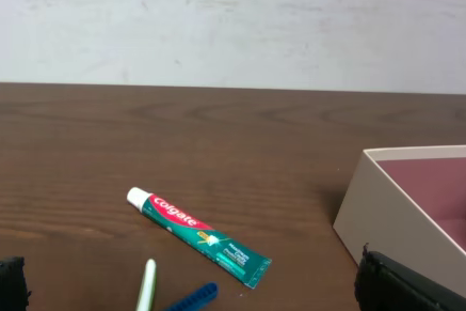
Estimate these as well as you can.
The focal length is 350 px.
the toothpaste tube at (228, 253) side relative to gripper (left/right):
Right.
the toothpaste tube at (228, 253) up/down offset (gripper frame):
Down: 13.3 cm.
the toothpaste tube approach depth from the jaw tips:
15.1 cm.
